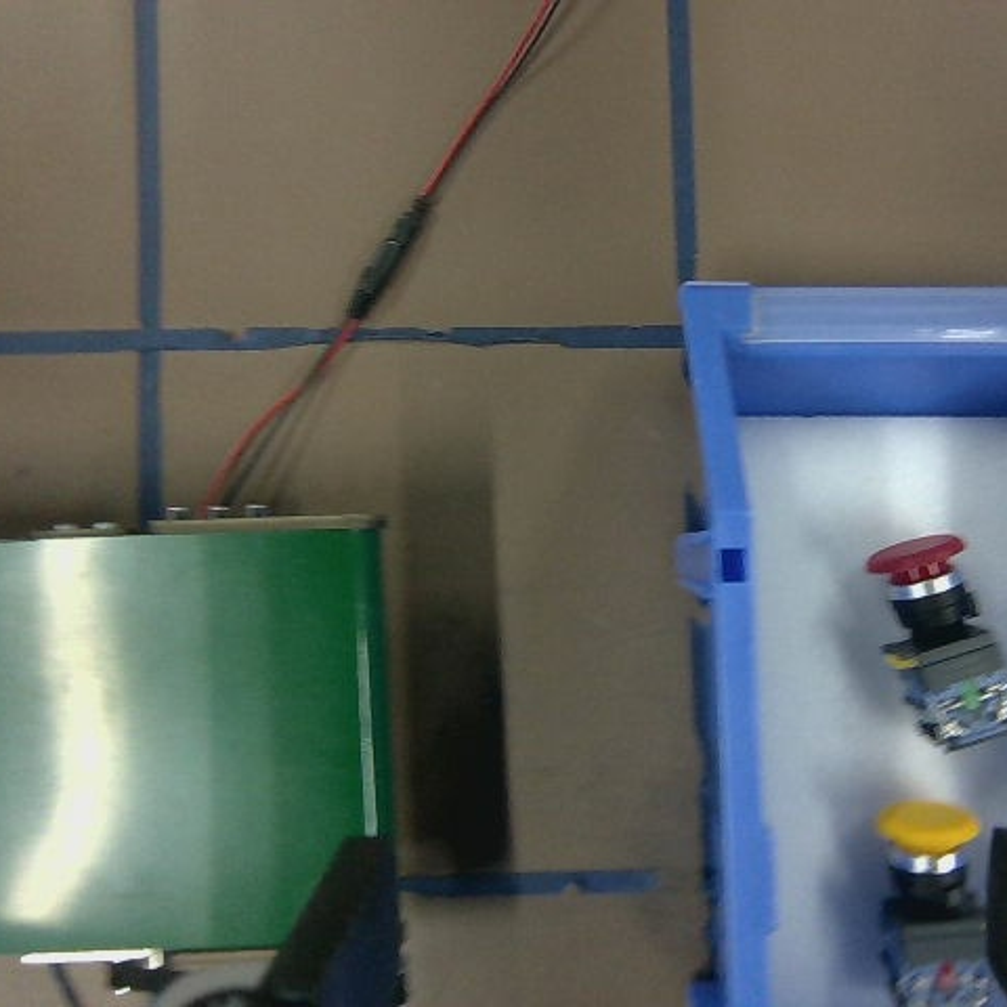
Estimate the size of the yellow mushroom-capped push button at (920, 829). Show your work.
Actual size ≈ 3.7 cm
Edges: (877, 829), (978, 829)
Size in pixels = 978 - 877 = 101 px
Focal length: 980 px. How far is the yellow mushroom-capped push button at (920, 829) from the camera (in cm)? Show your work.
Distance = focal length * actual size / size in pixels = 980 * 3.7 / 101 = 35.9 cm
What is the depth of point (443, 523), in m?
0.429
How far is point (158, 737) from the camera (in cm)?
35.6
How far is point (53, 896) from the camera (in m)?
0.351
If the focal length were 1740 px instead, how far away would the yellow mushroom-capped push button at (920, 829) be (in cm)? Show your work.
Distance = focal length * actual size / size in pixels = 1740 * 3.7 / 101 = 63.7 cm
